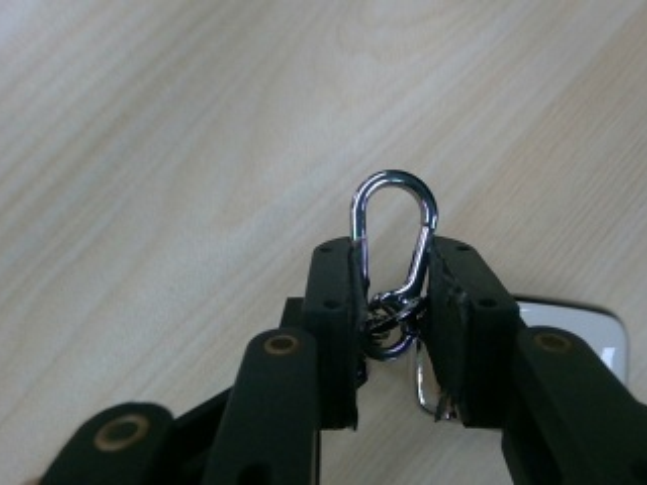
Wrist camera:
Input: Where along the depth axis is the silver carabiner @ 393,237, counting from the camera? Report lengths in inches. Just the number.
Output: 5.7
Input: Checking: how far is the surface at 249,31 from my camera right now? Report lengths in inches. Just the number.
Output: 6.2
Input: Estimate, in the real 3D scene, the distance from the silver carabiner @ 393,237 to the surface at 110,209. Report lengths in inches. Just the number.
Output: 3.7
Input: Measure the surface at 546,65 to the surface at 35,346, straight line. Report lengths in inches. Just the number.
Output: 7.8
Input: what depth is the surface at 35,346 at
Report lengths in inches. Just the number.
Output: 5.8
Input: how far the surface at 5,152 from the surface at 213,81
Report lengths in inches. Just the number.
Output: 2.9
